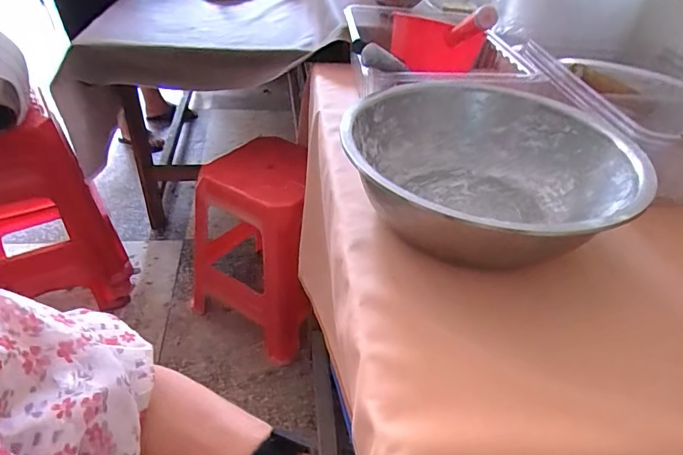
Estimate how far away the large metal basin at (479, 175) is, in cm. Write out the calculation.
Edge pixels: (358, 175), (657, 175)
Actual size ≈ 37.1 cm
Apparent size = 657 - 358 = 299 px
Focal length ≈ 450 px
Distance = focal length × actual size / apparent size = 450 × 37.1 / 299 = 55.8 cm
